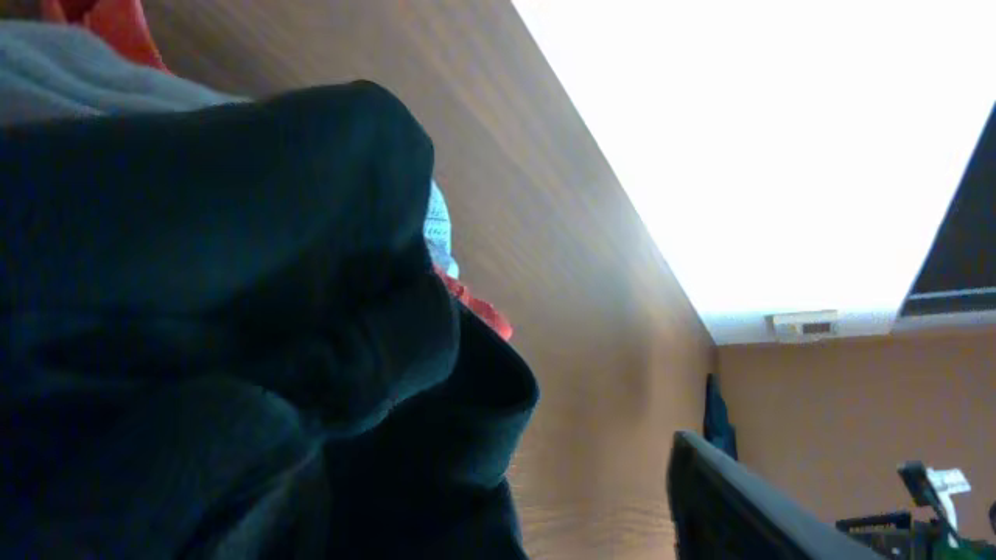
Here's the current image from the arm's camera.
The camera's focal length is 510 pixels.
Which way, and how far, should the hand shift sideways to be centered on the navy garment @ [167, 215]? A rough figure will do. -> Maybe 5 cm to the left.
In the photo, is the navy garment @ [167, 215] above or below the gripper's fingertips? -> In the photo, the navy garment @ [167, 215] is above the gripper's fingertips.
